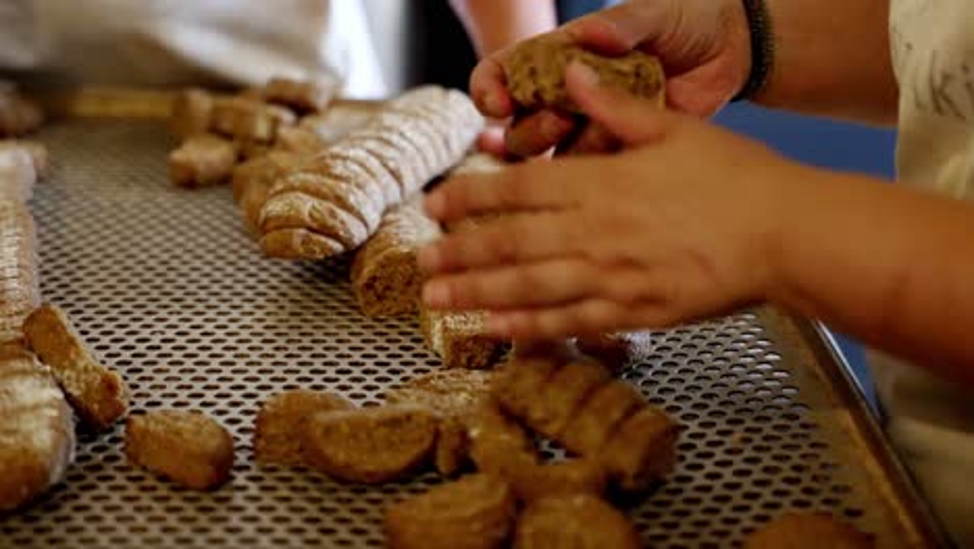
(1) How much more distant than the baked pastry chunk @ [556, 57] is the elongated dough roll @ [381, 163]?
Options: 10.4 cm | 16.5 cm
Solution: 16.5 cm
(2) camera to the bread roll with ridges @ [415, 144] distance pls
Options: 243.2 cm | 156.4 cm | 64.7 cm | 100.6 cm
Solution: 100.6 cm
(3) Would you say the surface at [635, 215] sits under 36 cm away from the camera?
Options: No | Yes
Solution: No
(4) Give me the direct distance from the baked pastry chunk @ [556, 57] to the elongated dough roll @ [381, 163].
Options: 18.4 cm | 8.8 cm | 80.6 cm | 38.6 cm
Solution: 18.4 cm
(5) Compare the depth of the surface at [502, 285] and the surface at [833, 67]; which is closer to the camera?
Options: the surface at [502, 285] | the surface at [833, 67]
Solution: the surface at [502, 285]
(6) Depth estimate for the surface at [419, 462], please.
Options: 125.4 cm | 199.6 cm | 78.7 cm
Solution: 78.7 cm
